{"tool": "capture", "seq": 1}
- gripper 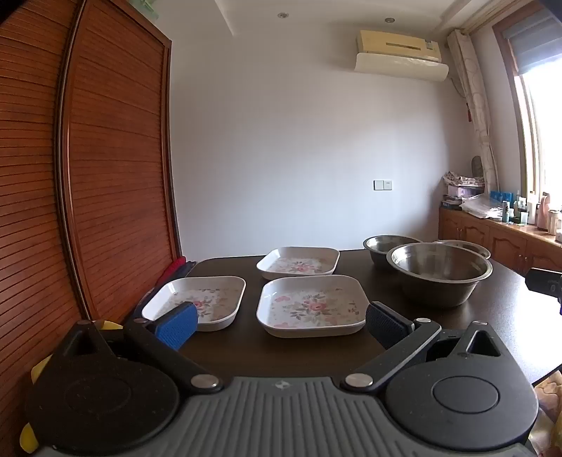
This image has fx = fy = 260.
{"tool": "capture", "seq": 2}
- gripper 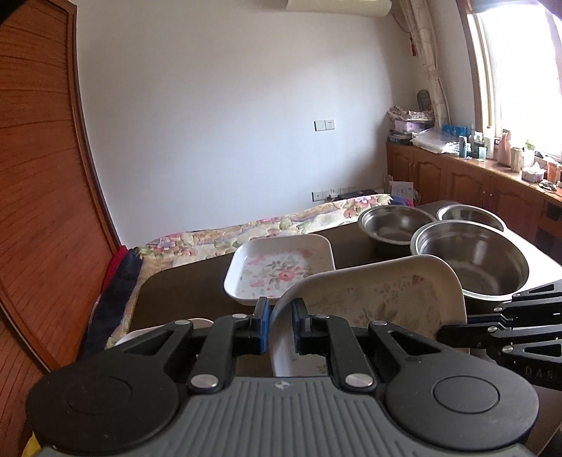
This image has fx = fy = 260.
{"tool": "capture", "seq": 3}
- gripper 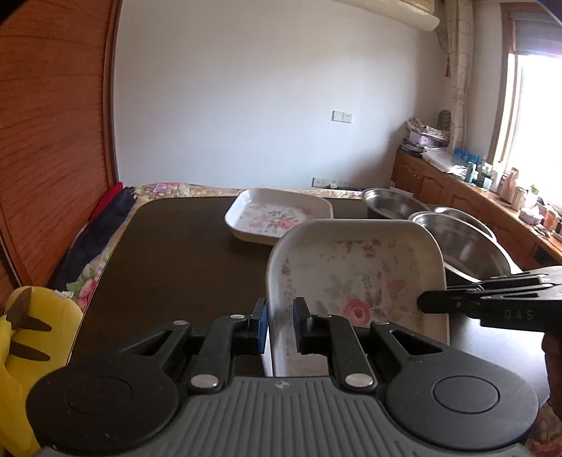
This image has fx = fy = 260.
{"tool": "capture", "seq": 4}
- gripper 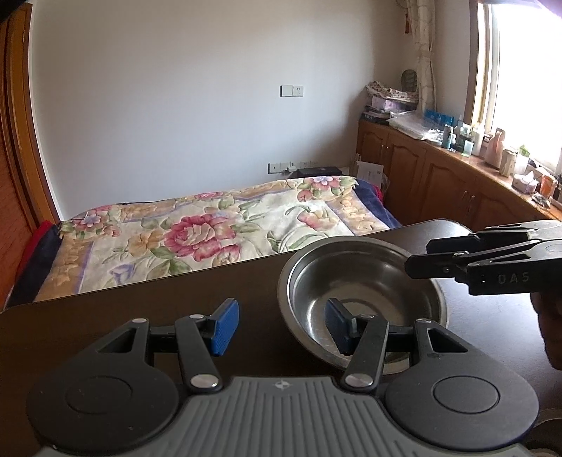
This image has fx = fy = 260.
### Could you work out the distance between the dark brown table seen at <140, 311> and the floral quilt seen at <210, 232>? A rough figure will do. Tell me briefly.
Around 74 cm, point to point.

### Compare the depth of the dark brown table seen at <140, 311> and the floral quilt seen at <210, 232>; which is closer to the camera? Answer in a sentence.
The dark brown table is nearer.

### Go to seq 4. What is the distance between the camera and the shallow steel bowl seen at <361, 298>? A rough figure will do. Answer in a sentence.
Its depth is about 21 cm.

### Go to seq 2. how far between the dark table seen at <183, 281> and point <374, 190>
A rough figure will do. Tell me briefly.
Estimated: 208 cm.

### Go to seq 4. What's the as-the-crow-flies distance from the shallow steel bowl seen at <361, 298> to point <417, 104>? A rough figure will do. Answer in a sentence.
That's roughly 190 cm.

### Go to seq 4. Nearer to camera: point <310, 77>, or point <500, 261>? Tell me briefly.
Point <500, 261>, I think.

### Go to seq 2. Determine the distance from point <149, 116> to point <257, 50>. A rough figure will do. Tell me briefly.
Around 92 cm, point to point.

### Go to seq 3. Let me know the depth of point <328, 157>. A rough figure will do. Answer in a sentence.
I'd say 201 cm.

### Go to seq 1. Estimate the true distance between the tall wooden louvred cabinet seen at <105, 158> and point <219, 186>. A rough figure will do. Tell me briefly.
Looks like 139 cm.

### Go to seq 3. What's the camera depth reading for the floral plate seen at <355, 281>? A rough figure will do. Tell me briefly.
Somewhere near 17 cm.

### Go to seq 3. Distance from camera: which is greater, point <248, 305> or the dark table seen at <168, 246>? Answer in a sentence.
The dark table seen at <168, 246> sits farther back.

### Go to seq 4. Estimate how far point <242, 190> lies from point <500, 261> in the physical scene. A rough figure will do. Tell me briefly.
Roughly 113 cm.

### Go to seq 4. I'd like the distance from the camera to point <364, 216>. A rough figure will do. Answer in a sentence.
It's about 102 cm away.

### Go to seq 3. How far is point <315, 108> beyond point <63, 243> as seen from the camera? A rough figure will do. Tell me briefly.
Something like 117 cm.

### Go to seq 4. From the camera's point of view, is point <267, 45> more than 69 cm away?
Yes.

